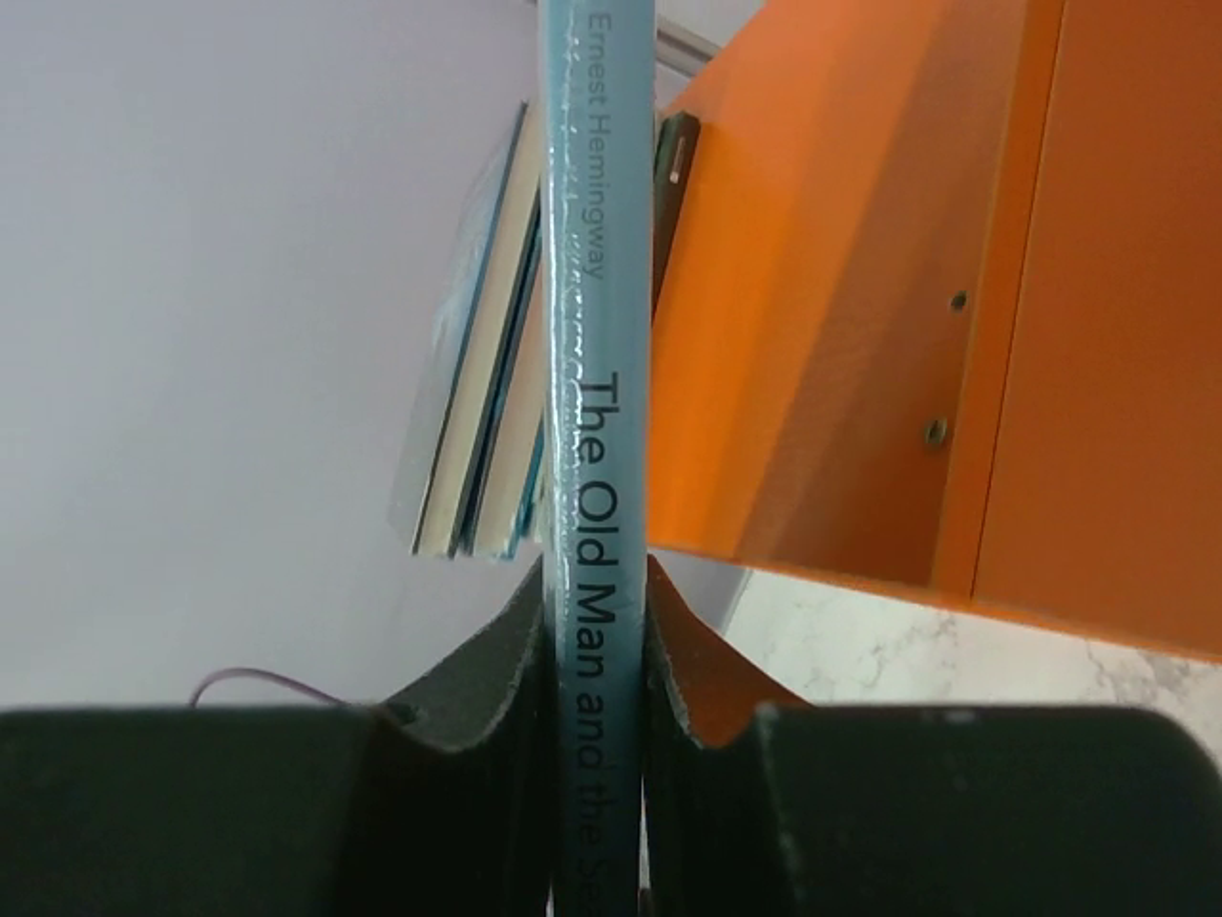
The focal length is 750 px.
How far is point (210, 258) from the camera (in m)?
0.666
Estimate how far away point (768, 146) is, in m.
0.289
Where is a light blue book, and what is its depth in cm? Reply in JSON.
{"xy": [596, 42], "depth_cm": 8.3}
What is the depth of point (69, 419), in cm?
68.2
